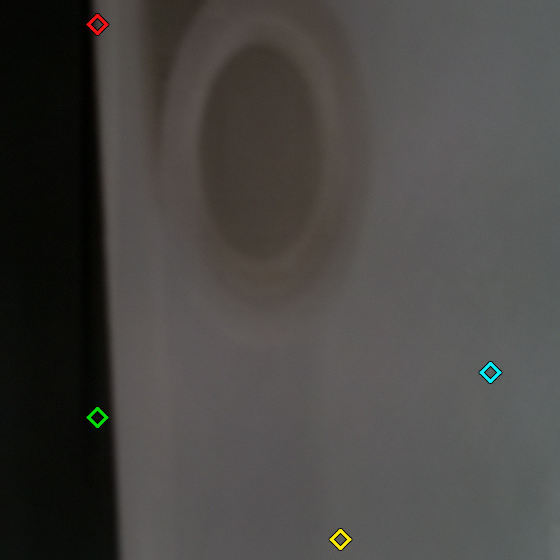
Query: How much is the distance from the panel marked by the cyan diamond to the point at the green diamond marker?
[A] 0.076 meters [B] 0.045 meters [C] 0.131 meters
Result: A
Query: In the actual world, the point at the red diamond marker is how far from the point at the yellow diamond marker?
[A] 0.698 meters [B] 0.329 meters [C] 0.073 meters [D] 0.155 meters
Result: C
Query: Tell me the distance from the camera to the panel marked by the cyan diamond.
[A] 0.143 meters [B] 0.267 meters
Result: A
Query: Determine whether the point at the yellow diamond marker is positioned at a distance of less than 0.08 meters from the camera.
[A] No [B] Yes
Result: A
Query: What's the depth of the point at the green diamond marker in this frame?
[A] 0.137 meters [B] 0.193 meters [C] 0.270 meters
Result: A
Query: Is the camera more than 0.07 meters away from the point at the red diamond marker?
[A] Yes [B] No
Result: A
